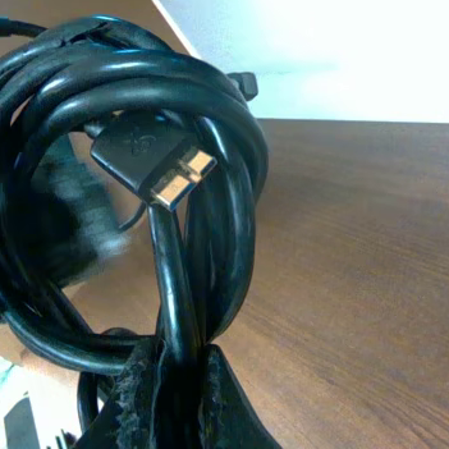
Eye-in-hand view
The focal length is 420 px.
Question: i need the depth for the plug at pixel [147, 152]
Options: 88 millimetres | 149 millimetres
Answer: 88 millimetres

Question: What's the physical length of the plug at pixel [147, 152]?
Options: 39 millimetres | 66 millimetres | 23 millimetres
Answer: 23 millimetres

Question: the plug at pixel [147, 152] how wide
Answer: 17 millimetres

